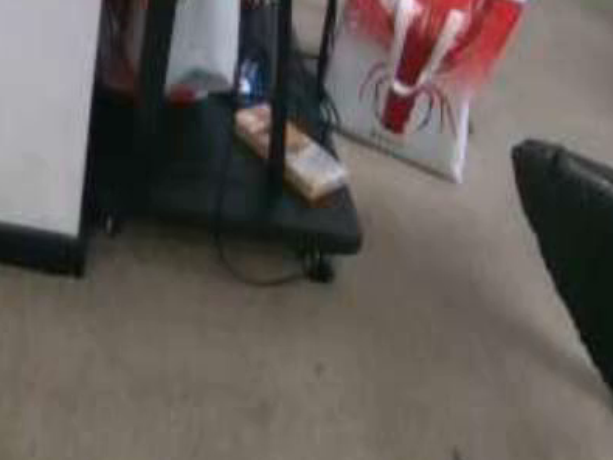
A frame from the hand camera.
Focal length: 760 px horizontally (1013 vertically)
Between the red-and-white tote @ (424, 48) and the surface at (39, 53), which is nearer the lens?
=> surface at (39, 53)
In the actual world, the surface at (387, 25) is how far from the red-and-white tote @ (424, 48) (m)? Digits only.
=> 0.07
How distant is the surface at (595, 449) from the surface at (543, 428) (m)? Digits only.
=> 0.06
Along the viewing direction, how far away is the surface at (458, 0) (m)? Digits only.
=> 1.37
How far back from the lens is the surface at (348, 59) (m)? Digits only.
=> 1.43
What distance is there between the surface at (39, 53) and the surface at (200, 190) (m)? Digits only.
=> 0.31
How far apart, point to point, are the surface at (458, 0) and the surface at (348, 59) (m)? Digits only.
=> 0.20
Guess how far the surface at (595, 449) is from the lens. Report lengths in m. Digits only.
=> 1.10
